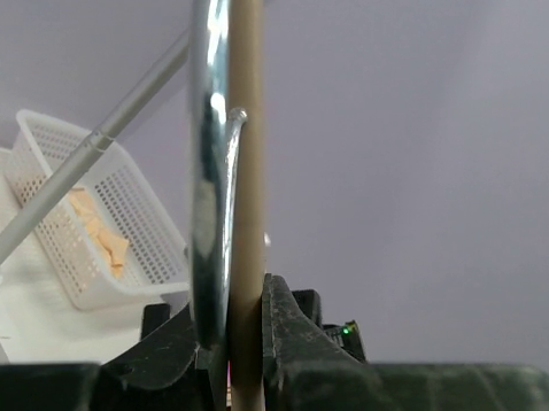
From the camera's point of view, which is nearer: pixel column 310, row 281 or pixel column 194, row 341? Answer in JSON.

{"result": "pixel column 194, row 341"}

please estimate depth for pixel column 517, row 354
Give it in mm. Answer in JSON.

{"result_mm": 705}

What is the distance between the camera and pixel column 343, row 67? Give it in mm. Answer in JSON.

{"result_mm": 825}

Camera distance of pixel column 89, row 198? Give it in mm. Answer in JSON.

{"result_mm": 838}

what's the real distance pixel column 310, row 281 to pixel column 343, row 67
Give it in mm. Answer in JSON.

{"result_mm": 392}

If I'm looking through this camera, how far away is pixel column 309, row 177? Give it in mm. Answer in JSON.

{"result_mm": 833}

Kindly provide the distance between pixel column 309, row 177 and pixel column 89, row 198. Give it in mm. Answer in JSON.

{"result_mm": 414}

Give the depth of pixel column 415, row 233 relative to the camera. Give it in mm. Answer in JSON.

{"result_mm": 765}

